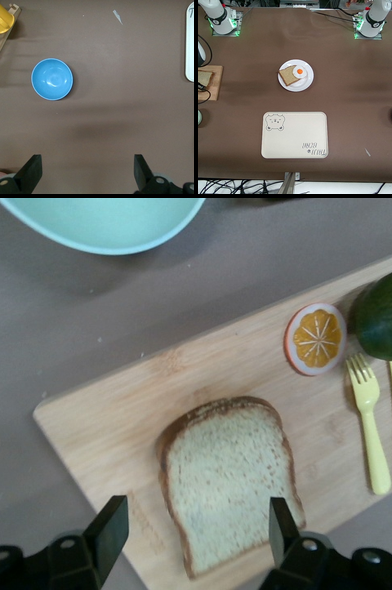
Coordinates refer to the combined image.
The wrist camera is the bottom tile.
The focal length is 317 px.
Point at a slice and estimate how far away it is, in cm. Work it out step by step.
Pixel: (227, 475)
Edge pixels: (165, 501), (293, 462)
Apparent size = √((293 − 165)² + (501 − 462)²) = 134 px
Physical size ≈ 10.9 cm
Depth = focal length × physical size / apparent size = 317 × 10.9 / 134 = 25.8 cm
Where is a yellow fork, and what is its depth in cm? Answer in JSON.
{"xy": [371, 426], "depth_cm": 29.9}
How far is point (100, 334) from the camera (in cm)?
22.0
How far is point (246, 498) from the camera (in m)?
0.267
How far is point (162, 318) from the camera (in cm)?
23.1
